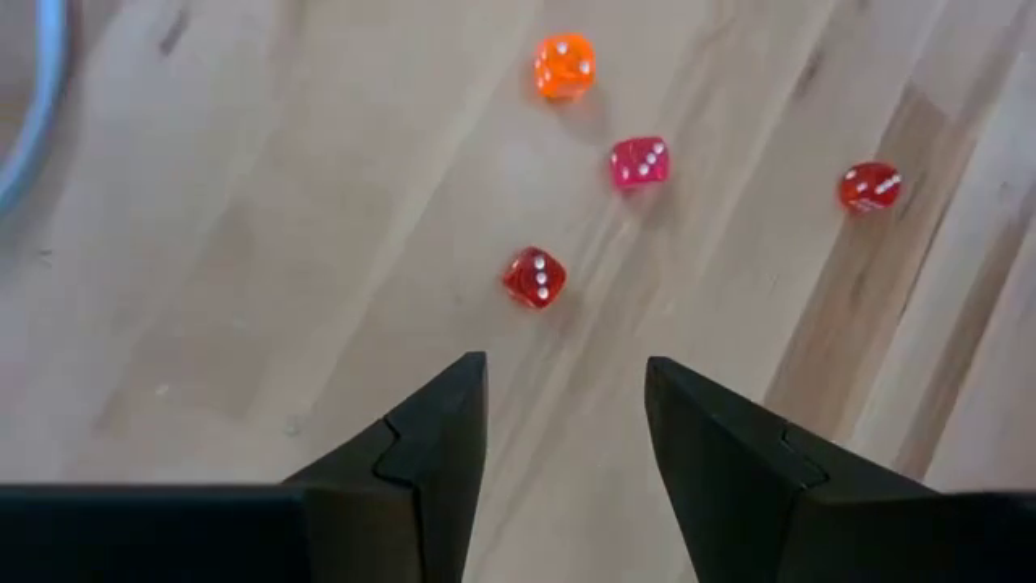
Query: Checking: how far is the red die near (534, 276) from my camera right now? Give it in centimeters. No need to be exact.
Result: 15 cm
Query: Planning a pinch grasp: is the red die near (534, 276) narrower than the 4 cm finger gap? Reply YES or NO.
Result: YES
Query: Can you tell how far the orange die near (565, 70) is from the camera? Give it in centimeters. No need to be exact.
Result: 15 cm
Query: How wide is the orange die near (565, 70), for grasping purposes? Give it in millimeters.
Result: 18 mm
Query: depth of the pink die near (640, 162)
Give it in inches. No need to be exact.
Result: 6 in
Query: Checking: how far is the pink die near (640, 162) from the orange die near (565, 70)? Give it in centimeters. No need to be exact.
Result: 3 cm
